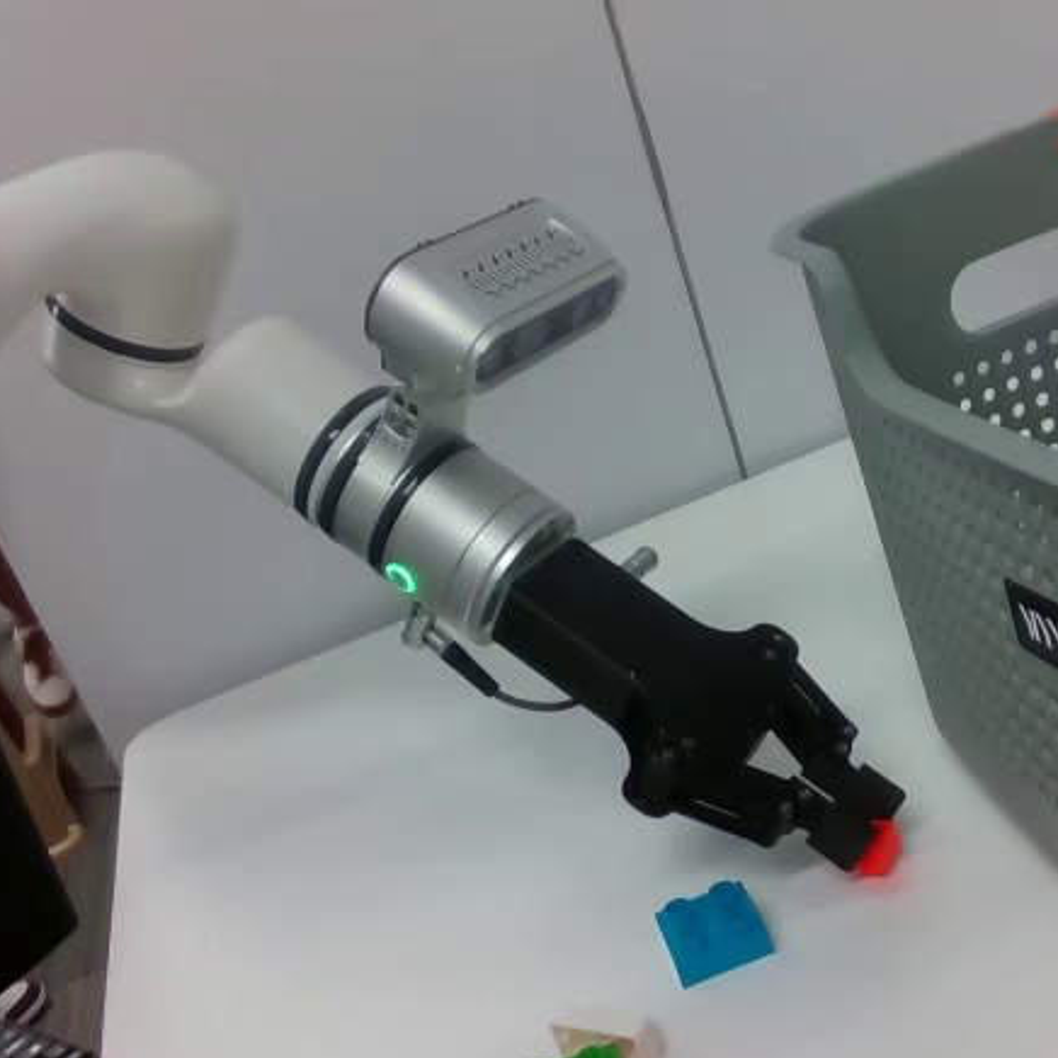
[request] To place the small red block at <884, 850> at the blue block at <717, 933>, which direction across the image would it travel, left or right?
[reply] Left.
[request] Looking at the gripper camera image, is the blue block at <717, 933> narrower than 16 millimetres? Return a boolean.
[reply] False
